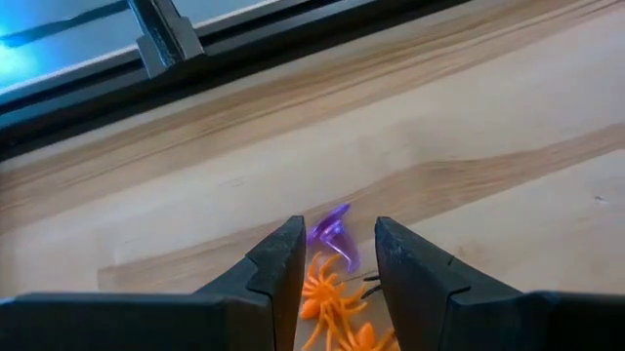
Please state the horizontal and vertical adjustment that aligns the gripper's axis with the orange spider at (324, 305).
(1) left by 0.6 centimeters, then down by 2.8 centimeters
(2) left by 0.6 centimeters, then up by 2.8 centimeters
(1) left by 0.6 centimeters, then down by 2.8 centimeters
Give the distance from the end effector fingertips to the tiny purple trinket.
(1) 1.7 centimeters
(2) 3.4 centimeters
(1) 1.7 centimeters
